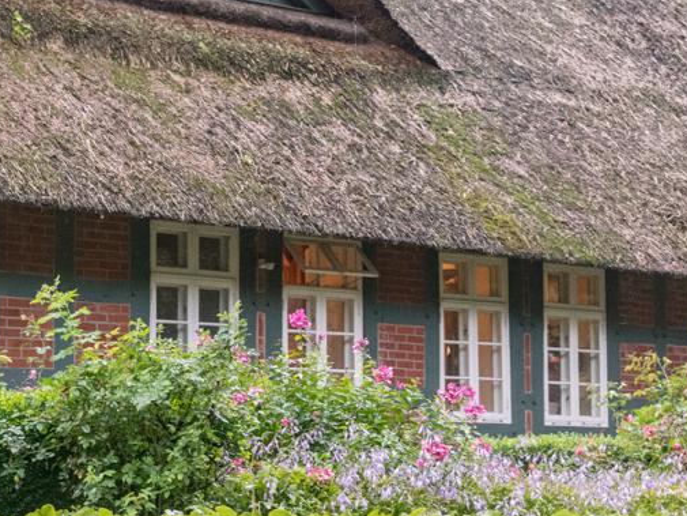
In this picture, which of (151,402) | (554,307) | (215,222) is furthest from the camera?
(554,307)

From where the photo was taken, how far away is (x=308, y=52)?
16497 mm

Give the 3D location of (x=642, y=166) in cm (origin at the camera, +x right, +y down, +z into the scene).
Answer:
(247, -76, 1795)

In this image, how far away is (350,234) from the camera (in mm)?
14371

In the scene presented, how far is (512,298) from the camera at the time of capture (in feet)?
56.3

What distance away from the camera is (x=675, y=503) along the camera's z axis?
9494mm

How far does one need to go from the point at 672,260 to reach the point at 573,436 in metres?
2.17

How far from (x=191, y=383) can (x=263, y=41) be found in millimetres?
7794

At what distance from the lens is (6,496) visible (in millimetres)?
9092

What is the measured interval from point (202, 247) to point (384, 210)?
1.30 meters

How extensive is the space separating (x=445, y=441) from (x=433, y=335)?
6.69 m

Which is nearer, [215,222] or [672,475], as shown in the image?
[672,475]

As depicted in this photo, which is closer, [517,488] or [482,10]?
[517,488]

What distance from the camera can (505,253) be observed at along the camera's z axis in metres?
15.3

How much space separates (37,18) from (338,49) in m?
3.11

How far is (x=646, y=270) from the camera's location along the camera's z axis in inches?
649

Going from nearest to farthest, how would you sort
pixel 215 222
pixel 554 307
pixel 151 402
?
pixel 151 402 → pixel 215 222 → pixel 554 307

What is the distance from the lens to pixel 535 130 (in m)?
17.7

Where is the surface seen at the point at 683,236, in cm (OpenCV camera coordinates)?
(268, -17, 1717)

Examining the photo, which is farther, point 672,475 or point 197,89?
point 197,89

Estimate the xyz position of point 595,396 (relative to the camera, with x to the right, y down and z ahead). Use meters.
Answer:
(2.06, 1.15, 17.78)

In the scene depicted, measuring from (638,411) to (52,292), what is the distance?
3.52 metres

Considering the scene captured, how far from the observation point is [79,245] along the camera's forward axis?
14.0 m
